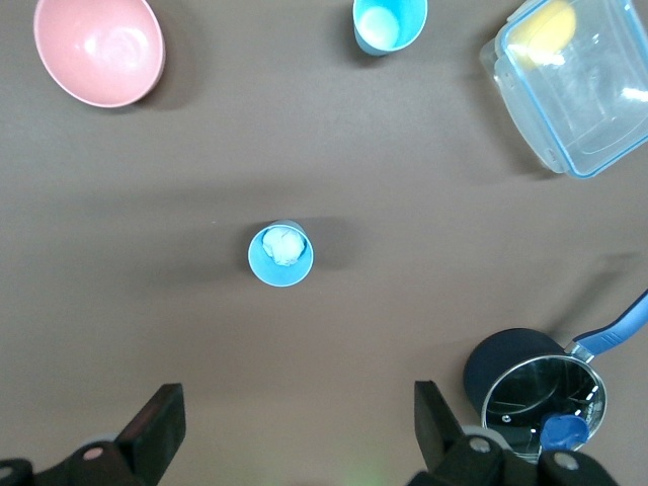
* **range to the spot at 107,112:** 496mm
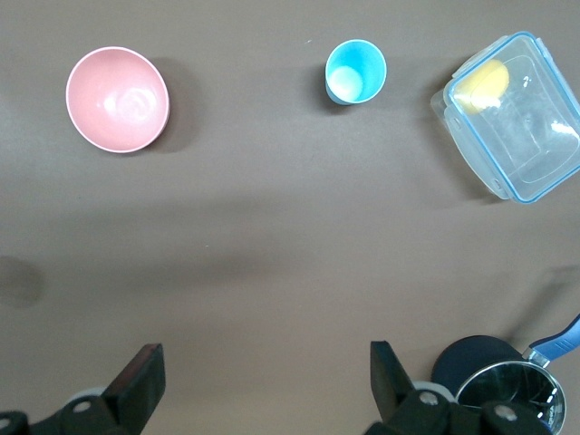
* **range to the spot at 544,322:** 585mm
